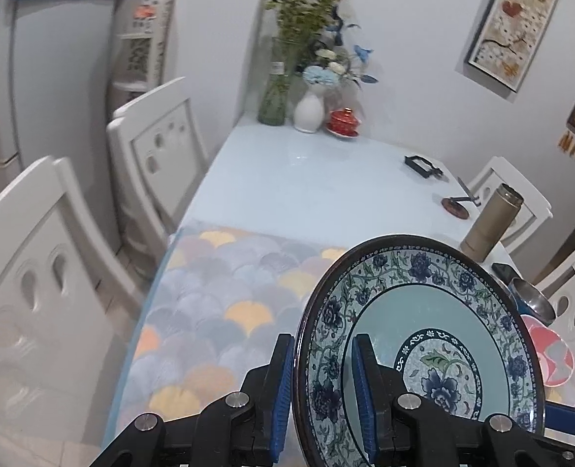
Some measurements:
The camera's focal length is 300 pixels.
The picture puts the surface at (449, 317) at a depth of 15.2 cm.
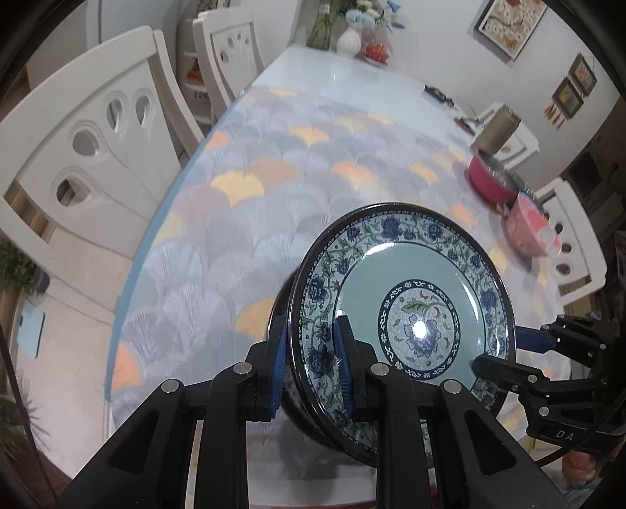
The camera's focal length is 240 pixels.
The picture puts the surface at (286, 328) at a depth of 10.8 cm.
